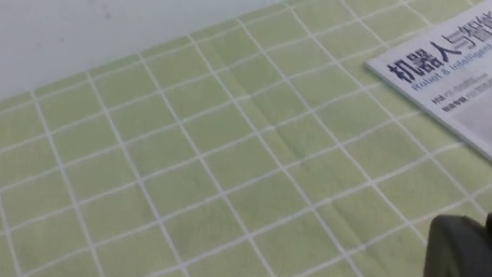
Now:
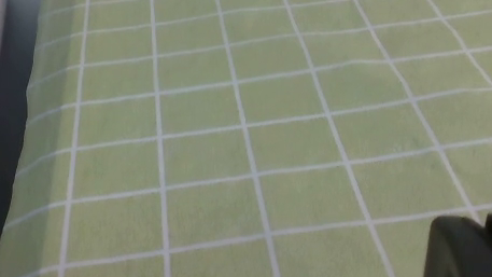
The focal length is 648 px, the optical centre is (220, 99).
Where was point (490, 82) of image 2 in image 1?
[271, 273]
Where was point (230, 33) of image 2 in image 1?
[22, 259]
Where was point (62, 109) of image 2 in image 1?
out of view
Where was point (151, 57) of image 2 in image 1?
out of view
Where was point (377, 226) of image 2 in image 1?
out of view
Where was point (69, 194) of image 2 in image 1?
out of view
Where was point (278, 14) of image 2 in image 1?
[68, 219]
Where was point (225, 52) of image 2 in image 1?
out of view
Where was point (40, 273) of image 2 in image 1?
out of view
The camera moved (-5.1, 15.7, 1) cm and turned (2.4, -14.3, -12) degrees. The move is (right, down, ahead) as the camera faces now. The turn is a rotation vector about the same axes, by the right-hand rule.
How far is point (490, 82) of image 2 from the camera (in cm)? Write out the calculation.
Same point in image 1: (271, 273)
Lens distortion: small
Corrected for the turn = (271, 273) rotated by (-2.4, 14.3, 12) degrees = (397, 336)
Disparity in y = 336 - 82 = 254 px
Pixels from centre = 336 - 99 = 237 px
Depth = (focal length * move down - pixels from centre * move ahead) / disparity = (648 * 15.7 - 237 * 1) / 254 = (10173.6 - 237) / 254 = 9936.6 / 254 = 39.1 cm
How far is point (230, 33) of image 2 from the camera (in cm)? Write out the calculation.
Same point in image 1: (22, 259)
Lens distortion: small
Corrected for the turn = (22, 259) rotated by (-2.4, 14.3, 12) degrees = (157, 253)
Disparity in y = 253 - 33 = 220 px
Pixels from centre = 253 - 99 = 154 px
Depth = (focal length * move down - pixels from centre * move ahead) / disparity = (648 * 15.7 - 154 * 1) / 220 = (10173.6 - 154) / 220 = 10019.6 / 220 = 45.5 cm
